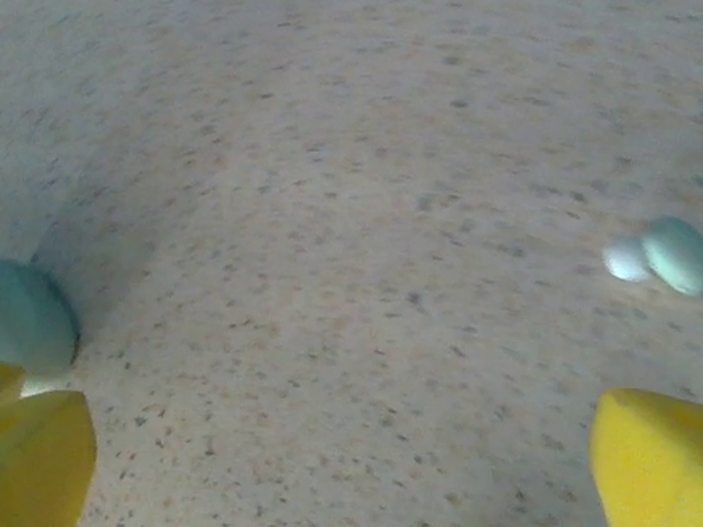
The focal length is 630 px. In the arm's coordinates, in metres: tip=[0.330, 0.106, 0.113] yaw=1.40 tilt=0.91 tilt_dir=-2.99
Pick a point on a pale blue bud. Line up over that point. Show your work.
Pale blue bud: at (682, 255)
Spot straight below the gripper: (476, 432)
Offset right in the image ≈ 0.060 m
Offset up in the image ≈ 0.042 m
Image right, in the arm's axes = (cos(yaw), sin(yaw)) = (cos(1.40), sin(1.40)) = (0.170, 0.985)
Image up, in the arm's axes = (-sin(yaw), cos(yaw)) = (-0.985, 0.170)
Move = offset right × image right + offset up × image up = 0.060 × (0.170, 0.985) + 0.042 × (-0.985, 0.170) = (-0.031, 0.066) m
New position = tip + move = (0.330, 0.106) + (-0.031, 0.066) = (0.299, 0.172) m
Distance to move = √((-0.031)² + 0.066²) = 0.073 m
Lined up before the move (within 0.02 m)? 0.073 ≥ 0.02, so no
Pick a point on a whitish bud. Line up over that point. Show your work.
Whitish bud: at (626, 261)
Spot straight below the gripper: (476, 432)
Offset right in the image ≈ 0.046 m
Offset up in the image ≈ 0.043 m
Image right, in the arm's axes = (cos(yaw), sin(yaw)) = (cos(1.40), sin(1.40)) = (0.170, 0.985)
Image up, in the arm's axes = (-sin(yaw), cos(yaw)) = (-0.985, 0.170)
Move = offset right × image right + offset up × image up = 0.046 × (0.170, 0.985) + 0.043 × (-0.985, 0.170) = (-0.035, 0.053) m
New position = tip + move = (0.330, 0.106) + (-0.035, 0.053) = (0.295, 0.159) m
Distance to move = √((-0.035)² + 0.053²) = 0.064 m
Lined up before the move (within 0.02 m)? 0.064 ≥ 0.02, so no
